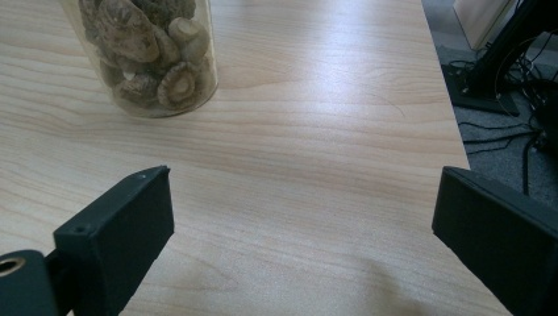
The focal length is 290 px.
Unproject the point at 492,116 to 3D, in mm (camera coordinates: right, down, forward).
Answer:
(924, -181, 1217)

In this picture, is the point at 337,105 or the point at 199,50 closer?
the point at 199,50

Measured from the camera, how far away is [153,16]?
12.1 centimetres

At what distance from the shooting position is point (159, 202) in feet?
0.27

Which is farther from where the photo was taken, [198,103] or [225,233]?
[198,103]

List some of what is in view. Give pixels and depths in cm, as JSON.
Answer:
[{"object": "floor", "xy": [499, 161], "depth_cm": 106.3}, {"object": "mushroom jar", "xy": [154, 59], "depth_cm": 13.3}]

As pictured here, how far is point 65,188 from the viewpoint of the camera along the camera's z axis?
12.7cm

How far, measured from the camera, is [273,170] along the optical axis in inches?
5.53

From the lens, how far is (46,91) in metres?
0.17

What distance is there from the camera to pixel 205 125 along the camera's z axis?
6.14 inches

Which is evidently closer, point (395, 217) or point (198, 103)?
point (395, 217)

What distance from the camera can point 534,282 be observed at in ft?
0.20

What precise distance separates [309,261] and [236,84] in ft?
0.38

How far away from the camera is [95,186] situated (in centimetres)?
12.9

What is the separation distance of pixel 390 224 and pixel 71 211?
138 millimetres

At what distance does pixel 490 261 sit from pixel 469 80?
1.48 metres

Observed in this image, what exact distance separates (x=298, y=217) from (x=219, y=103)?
84 mm

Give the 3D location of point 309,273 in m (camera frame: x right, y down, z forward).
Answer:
(0.013, 0.045, 0.111)
